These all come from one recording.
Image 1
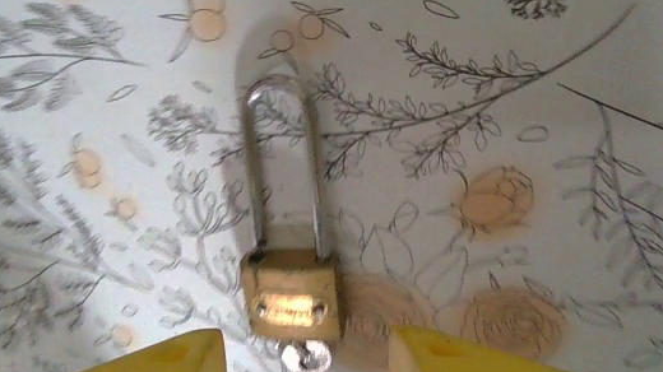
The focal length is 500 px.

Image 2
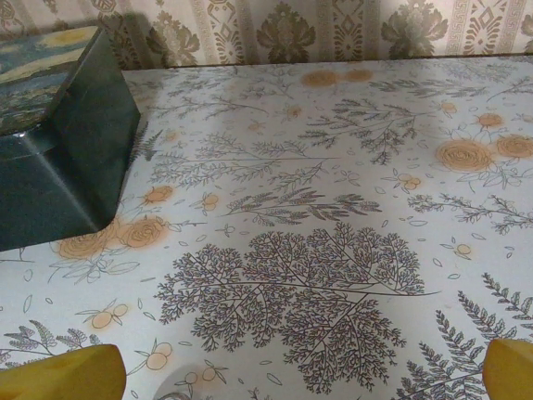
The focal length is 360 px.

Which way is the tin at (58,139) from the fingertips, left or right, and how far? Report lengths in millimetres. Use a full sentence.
Seen from the wrist camera, the tin at (58,139) is offset from the fingertips by 144 mm to the left.
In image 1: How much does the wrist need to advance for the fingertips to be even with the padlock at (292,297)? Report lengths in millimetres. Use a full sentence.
The remaining forward travel before the fingers are even with the padlock at (292,297) is 47 mm.
